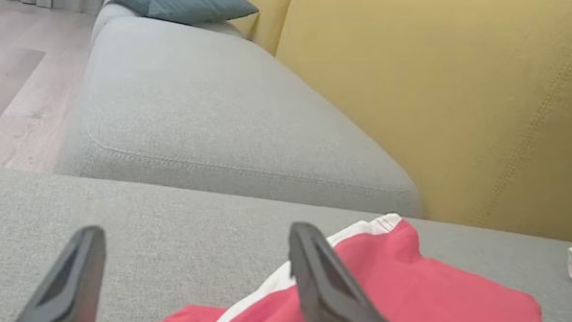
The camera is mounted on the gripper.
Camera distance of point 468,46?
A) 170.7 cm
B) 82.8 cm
B)
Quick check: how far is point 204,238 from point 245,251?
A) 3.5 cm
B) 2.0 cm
A)
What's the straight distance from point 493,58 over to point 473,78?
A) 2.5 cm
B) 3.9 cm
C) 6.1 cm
B)
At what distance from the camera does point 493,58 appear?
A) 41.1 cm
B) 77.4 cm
B)
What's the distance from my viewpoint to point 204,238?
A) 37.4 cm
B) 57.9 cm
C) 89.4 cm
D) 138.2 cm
A)
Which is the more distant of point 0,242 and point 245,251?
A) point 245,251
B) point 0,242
A)
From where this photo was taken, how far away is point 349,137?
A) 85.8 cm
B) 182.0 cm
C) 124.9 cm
A)
